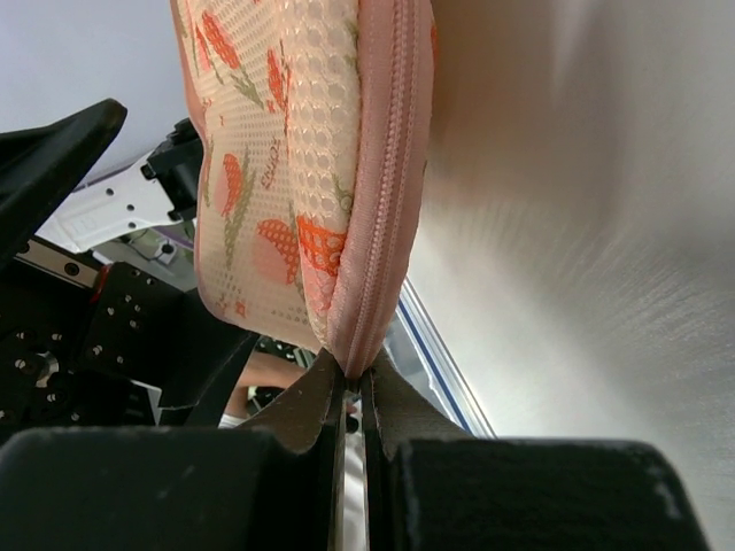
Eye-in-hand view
As far as I can tell, point column 466, row 231 is 16 centimetres from the camera.
Point column 206, row 271 sits deeper in the scene than point column 294, row 274, by 3 centimetres.
The distance from point column 578, row 478 to point column 4, row 417 is 19 centimetres.
The 3D distance between point column 480, row 255 and point column 466, row 231 comes to 1 centimetre.
